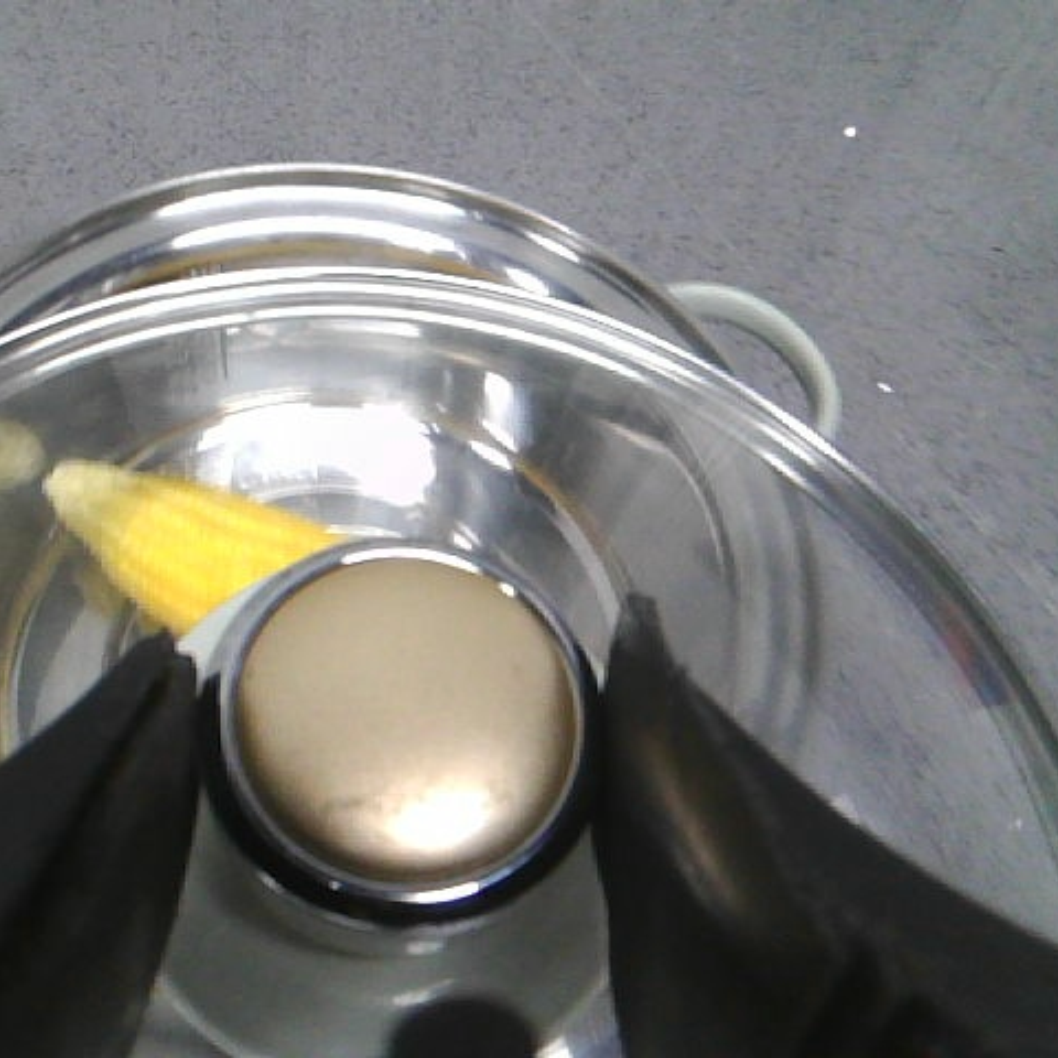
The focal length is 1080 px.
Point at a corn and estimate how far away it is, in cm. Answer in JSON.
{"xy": [181, 545], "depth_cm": 30.3}
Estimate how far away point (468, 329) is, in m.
0.227
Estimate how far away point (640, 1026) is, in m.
0.100
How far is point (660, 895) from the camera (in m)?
0.095
